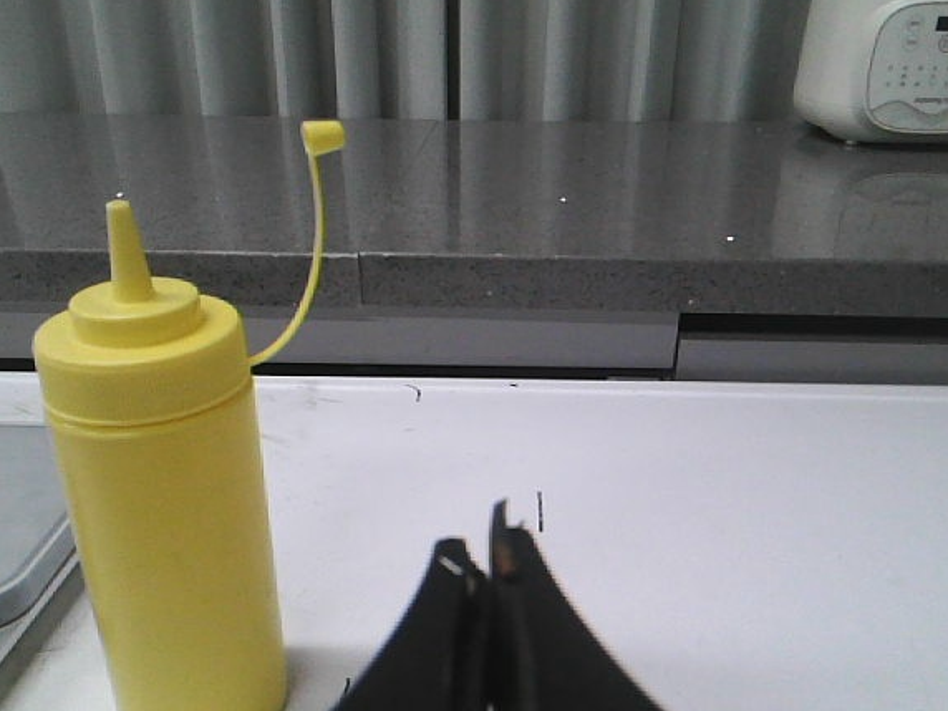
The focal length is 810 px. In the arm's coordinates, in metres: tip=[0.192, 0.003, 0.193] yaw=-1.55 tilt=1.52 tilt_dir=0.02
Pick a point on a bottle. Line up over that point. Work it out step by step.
Bottle: pixel (161, 542)
Spot straight below the gripper: below the image
Error right in the image ≈ -0.104 m
Error up in the image ≈ 0.120 m
Image right, in the arm's axes = (cos(yaw), sin(yaw)) = (cos(-1.55), sin(-1.55)) = (0.021, -1.000)
Image up, in the arm's axes = (-sin(yaw), cos(yaw)) = (1.000, 0.021)
Move = error right · image right + error up · image up = -0.104 · (0.021, -1.000) + 0.120 · (1.000, 0.021) = (0.118, 0.107) m
Target = tip + move = (0.192, 0.003) + (0.118, 0.107) = (0.310, 0.110) m
Distance to move = √(0.118² + 0.107²) = 0.159 m
Lined up already (within 0.02 m)? 0.159 ≥ 0.02, so no
